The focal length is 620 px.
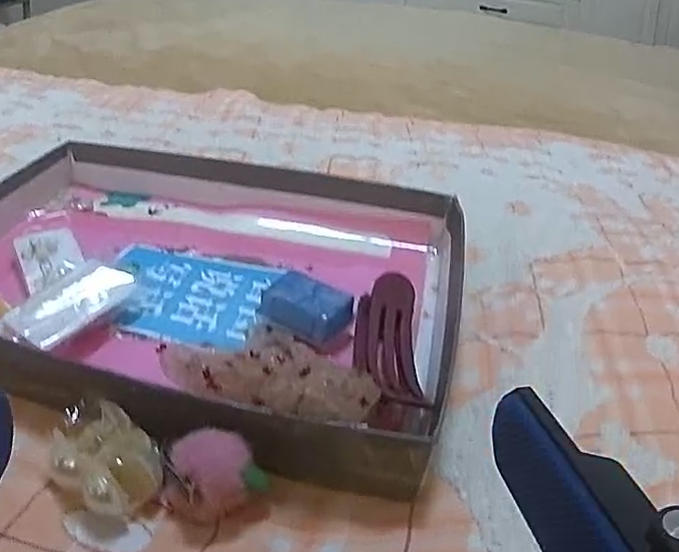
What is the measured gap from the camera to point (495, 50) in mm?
1122

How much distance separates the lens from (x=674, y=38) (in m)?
2.371

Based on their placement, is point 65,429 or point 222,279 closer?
point 65,429

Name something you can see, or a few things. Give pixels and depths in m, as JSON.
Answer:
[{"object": "shallow brown box", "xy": [159, 397], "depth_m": 0.234}, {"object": "pink pompom", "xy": [207, 468], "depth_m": 0.214}, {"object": "pearl clip", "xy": [102, 462], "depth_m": 0.216}]

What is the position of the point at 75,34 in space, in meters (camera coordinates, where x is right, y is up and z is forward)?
(-0.480, 0.445, 0.998)

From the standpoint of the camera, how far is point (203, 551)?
0.211 metres

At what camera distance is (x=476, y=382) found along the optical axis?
306 mm

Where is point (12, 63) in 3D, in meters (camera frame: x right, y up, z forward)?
(-0.488, 0.318, 0.794)

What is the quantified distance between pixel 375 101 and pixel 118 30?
626mm

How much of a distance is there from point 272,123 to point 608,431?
0.431 m

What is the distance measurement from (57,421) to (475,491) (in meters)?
0.187

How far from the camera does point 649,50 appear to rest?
1459 millimetres

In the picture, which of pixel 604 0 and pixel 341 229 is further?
pixel 604 0

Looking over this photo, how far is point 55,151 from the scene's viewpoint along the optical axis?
0.429 metres

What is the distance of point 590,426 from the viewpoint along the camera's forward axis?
0.278 meters

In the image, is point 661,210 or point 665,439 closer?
point 665,439

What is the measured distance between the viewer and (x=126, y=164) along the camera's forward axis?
1.456ft

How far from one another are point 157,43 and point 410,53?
43.5 centimetres
